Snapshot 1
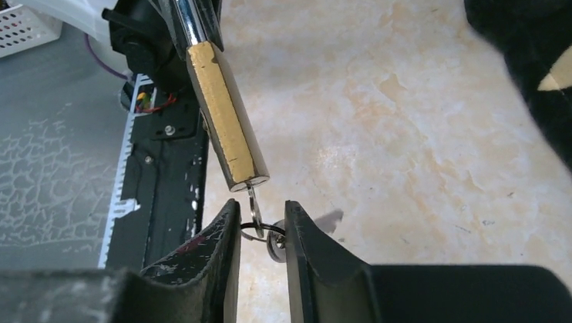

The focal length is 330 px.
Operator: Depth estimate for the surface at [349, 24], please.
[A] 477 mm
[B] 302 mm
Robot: A
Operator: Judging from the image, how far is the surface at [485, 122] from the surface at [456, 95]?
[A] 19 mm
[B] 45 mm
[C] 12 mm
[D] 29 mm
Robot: B
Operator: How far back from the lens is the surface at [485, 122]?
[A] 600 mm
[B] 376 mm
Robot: B
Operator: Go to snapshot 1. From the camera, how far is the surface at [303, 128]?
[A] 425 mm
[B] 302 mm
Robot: A
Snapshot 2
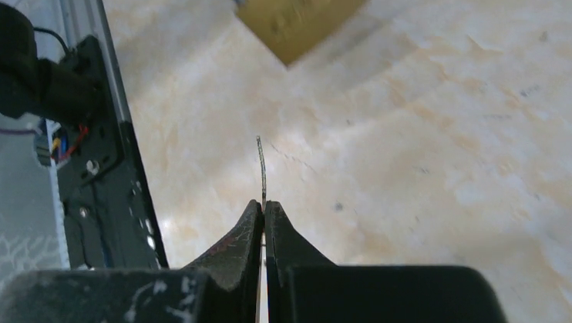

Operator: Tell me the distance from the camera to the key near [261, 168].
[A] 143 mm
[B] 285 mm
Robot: B
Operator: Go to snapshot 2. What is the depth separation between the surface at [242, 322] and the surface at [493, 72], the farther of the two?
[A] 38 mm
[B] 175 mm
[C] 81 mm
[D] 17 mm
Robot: B
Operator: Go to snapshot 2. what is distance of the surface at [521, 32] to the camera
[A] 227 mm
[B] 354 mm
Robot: A
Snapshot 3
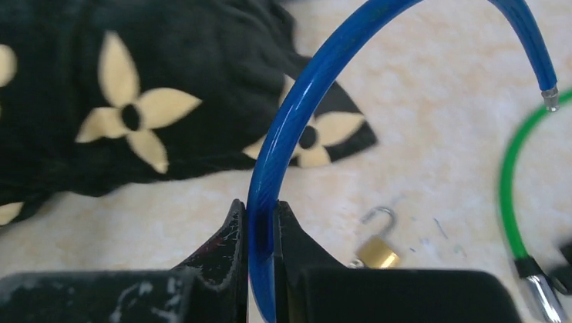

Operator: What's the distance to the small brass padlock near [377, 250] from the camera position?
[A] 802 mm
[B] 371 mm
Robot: B
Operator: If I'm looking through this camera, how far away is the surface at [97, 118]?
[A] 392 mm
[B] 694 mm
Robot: A
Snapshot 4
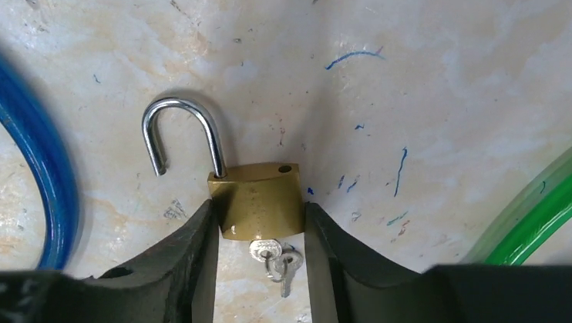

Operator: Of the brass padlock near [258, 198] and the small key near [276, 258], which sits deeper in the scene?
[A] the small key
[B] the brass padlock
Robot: A
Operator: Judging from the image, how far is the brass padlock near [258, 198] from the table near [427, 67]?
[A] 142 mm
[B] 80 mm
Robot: B
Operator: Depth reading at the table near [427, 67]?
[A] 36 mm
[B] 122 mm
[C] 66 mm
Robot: B
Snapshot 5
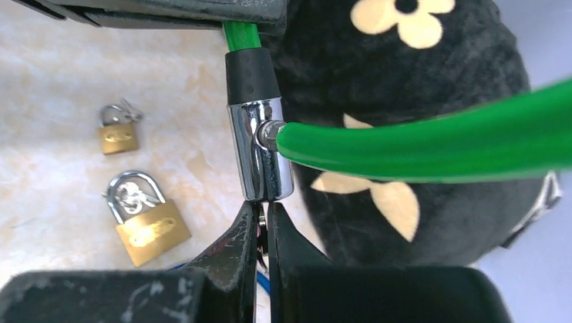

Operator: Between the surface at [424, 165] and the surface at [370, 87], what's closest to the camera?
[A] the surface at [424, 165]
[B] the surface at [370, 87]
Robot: A
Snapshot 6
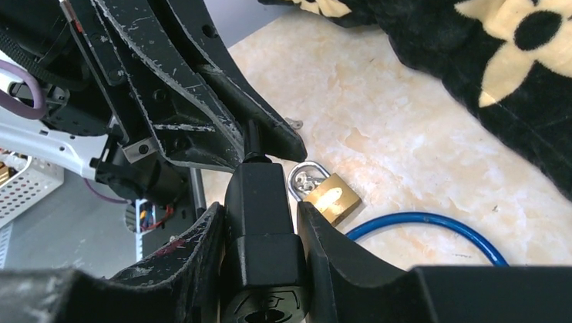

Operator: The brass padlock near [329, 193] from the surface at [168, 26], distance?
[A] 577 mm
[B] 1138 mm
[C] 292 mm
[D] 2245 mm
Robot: C
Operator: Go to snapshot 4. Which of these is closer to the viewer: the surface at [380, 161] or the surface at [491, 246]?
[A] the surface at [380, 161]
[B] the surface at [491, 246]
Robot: A
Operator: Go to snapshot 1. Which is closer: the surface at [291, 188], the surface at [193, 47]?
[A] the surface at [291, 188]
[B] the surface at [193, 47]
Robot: B
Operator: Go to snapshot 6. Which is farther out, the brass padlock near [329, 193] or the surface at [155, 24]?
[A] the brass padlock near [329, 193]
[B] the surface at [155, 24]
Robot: A
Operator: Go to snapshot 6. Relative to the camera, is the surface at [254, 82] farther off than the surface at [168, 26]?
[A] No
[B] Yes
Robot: B
